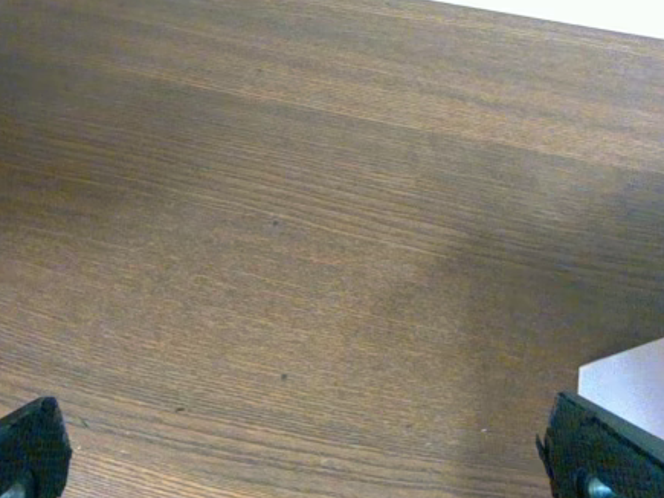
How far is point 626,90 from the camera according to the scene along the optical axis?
42.7 centimetres

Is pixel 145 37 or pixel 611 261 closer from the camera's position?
pixel 611 261

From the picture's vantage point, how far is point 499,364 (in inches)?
12.79

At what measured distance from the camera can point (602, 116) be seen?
414 mm

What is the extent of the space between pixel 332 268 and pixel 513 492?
17.6 centimetres

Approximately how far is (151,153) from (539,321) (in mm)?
308

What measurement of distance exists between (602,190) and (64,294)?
15.72 inches

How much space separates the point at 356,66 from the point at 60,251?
278mm

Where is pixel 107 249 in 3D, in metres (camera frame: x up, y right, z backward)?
(-0.001, -0.160, -0.345)

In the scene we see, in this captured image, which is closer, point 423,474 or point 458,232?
point 423,474

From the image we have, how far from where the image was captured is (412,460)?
0.298 metres

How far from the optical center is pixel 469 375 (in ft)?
1.053

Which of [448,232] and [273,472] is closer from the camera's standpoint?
[273,472]

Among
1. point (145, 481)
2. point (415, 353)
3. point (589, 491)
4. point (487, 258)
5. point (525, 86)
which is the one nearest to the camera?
point (589, 491)

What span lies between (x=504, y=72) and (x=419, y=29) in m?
0.085

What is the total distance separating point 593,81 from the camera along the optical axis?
43.0 cm

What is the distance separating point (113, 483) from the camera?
284mm

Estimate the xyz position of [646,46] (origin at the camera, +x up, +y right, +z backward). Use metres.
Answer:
(0.181, 0.280, -0.450)

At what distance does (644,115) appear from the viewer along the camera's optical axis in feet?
1.367

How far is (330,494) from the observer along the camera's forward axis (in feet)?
0.945

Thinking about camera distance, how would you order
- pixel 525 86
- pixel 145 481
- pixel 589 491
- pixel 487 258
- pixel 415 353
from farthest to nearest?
pixel 525 86 → pixel 487 258 → pixel 415 353 → pixel 145 481 → pixel 589 491

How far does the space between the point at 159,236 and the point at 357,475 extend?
0.208 metres

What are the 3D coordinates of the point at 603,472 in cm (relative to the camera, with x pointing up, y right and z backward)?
(-3.5, 4.3, -8.0)
